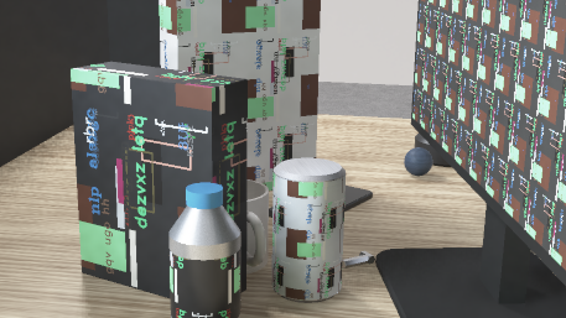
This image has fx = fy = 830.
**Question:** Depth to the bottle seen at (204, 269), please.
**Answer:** 66.2 cm

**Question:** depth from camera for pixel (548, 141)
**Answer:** 59.8 cm

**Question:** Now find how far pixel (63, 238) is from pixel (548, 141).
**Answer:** 53.8 cm

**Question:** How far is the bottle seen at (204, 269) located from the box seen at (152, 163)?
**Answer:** 12.3 cm

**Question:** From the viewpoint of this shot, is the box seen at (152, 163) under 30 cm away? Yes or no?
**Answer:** no

